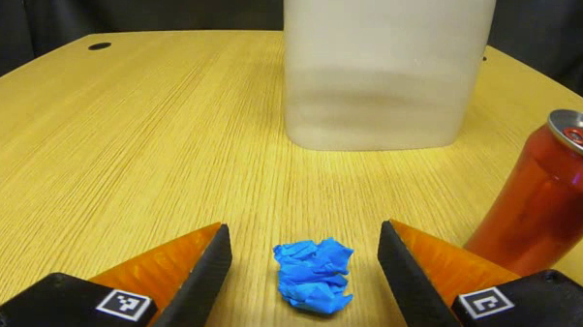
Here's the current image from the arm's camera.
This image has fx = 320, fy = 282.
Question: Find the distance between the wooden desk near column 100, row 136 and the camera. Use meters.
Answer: approx. 0.277 meters

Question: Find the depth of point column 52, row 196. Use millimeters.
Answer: approx. 202 millimeters

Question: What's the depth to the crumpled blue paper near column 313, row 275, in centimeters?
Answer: approx. 15.8 centimeters

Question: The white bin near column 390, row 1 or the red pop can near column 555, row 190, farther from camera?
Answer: the white bin

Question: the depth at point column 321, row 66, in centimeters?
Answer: approx. 23.0 centimeters

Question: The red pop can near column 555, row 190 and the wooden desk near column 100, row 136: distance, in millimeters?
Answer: approx. 360 millimeters

